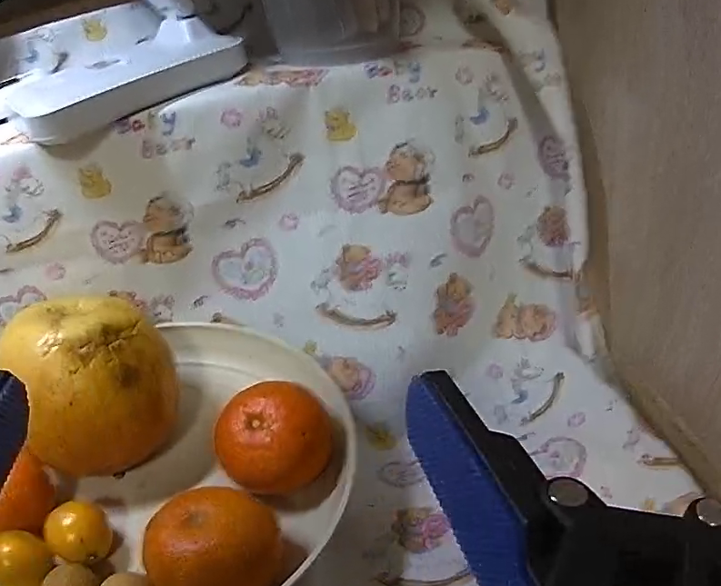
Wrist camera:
The vector from the counter at pixel (400, 202) to the big yellow pomelo at pixel (95, 392) has a length of 179 millimeters.
The counter at pixel (400, 202) appears at a camera distance of 294 millimeters.
The distance between the lens and the cream plate at pixel (332, 430) is 238 millimeters.
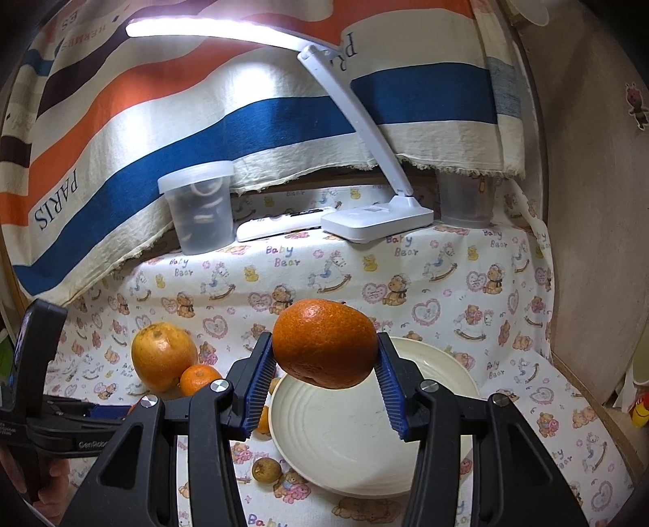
The vector from the orange at pixel (325, 343) to the plate at pixel (345, 446) has a length of 150 millimeters.
The orange at pixel (325, 343) appears at a camera distance of 93 millimeters.
The distance between the lens and the plate at pixel (345, 446) is 176 millimeters.
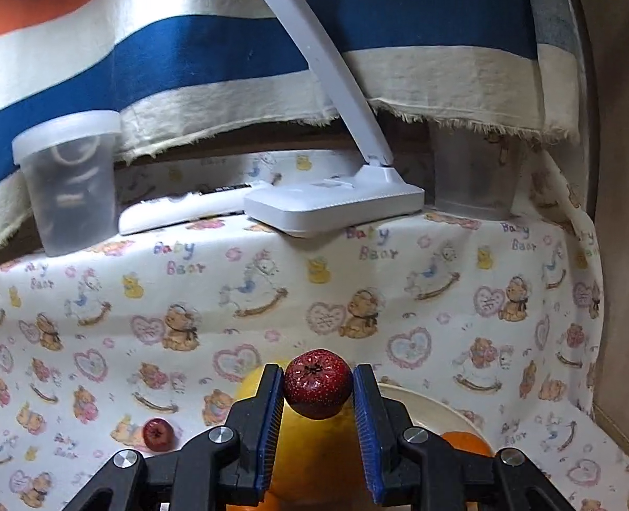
The vector from the small red fruit at pixel (318, 384) to the spot at (492, 405) has a length of 186 millimeters.
The small red fruit at pixel (318, 384) appears at a camera distance of 109 millimeters.
The distance between the lens and the spot at (178, 393) is 222 millimeters.
